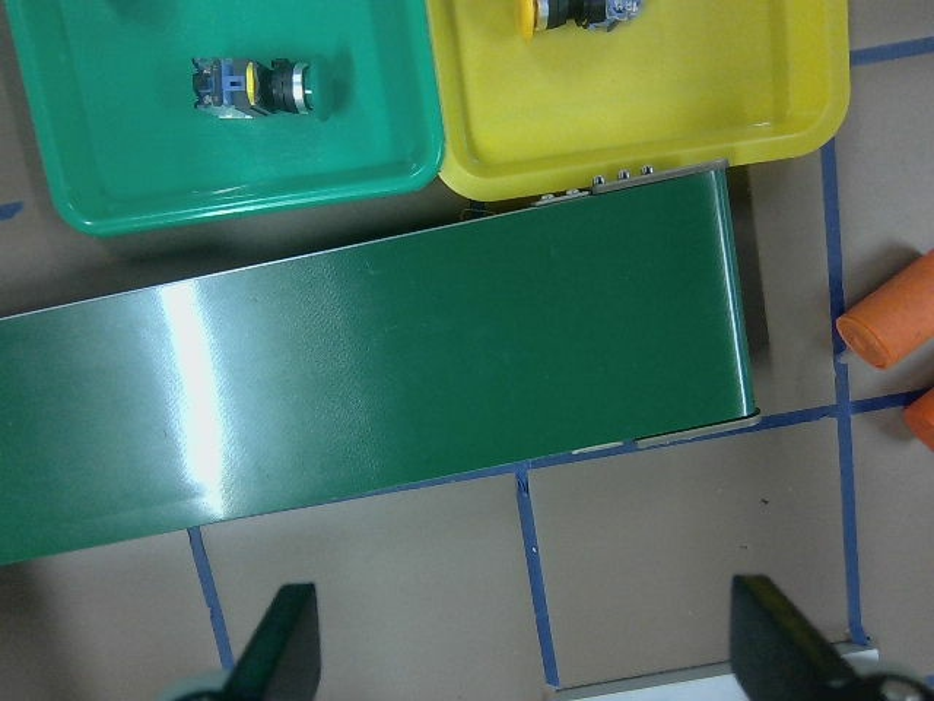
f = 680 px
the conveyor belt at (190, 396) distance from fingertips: 30.9 cm
